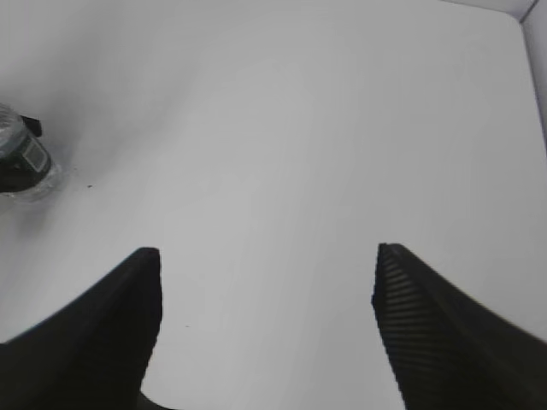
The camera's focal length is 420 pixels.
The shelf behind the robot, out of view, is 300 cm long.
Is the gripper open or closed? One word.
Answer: Open
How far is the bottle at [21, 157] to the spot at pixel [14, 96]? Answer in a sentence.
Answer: Measured in 3D, the distance from the bottle at [21, 157] to the spot at pixel [14, 96] is 14.8 cm.
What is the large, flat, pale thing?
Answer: A tabletop
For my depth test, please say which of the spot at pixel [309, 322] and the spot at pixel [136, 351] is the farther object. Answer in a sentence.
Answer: Comparing the spot at pixel [309, 322] with the spot at pixel [136, 351], the object at greater depth is the spot at pixel [309, 322].
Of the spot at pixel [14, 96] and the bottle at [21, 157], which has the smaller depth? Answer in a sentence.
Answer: Looking at the spot at pixel [14, 96] and the bottle at [21, 157], the camera sits closer to the bottle at [21, 157].
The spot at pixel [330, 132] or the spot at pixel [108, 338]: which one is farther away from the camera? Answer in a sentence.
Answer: Between the spot at pixel [108, 338] and the spot at pixel [330, 132], the one that lies farther from the camera is the spot at pixel [330, 132].
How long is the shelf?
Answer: The shelf is 300 cm long.
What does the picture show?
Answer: Two dark gripper fingers are over a mostly bare, pale surface, with a dark-and-clear object partly in view at the left edge.
